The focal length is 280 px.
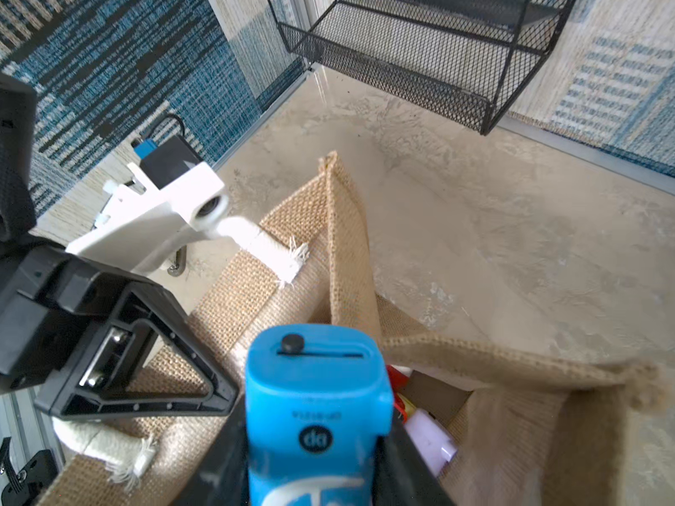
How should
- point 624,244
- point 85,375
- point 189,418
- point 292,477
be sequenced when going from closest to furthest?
1. point 292,477
2. point 85,375
3. point 189,418
4. point 624,244

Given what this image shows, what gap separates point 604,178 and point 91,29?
2.137 feet

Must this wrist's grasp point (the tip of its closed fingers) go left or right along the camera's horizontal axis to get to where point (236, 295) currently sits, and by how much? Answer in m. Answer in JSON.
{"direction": "left", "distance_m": 0.051}

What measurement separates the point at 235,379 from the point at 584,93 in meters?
0.465

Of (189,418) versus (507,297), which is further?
(507,297)

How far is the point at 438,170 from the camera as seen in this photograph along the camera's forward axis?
0.405 meters

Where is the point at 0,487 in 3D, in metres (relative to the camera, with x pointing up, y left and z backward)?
(-0.287, 0.442, -0.332)

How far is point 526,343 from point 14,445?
676 millimetres

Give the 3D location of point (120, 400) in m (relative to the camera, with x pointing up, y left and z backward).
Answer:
(-0.070, 0.111, -0.134)

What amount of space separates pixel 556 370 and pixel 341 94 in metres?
0.505

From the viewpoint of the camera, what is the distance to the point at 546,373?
10.1cm

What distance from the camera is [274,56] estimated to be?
55.1cm

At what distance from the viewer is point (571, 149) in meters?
0.384

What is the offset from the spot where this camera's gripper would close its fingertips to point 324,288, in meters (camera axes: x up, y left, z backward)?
(0.030, 0.000, -0.081)

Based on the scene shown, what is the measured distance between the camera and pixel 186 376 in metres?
0.152

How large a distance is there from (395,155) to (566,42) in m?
0.207

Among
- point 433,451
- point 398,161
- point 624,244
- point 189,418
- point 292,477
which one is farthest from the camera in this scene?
point 398,161

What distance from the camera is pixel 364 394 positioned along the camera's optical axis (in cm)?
6.5

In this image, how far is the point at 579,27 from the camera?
32.0 cm

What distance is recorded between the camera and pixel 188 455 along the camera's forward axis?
0.151 meters

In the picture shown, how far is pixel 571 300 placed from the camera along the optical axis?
0.316m

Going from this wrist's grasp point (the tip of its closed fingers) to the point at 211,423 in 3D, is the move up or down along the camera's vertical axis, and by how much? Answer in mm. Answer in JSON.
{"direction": "down", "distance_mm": 40}

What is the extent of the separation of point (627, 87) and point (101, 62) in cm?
63.6

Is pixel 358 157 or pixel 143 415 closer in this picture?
pixel 143 415

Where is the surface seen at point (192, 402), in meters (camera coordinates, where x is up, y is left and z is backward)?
(-0.075, 0.079, -0.146)

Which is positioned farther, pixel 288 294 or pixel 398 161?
pixel 398 161

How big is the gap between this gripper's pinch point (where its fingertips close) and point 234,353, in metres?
0.083
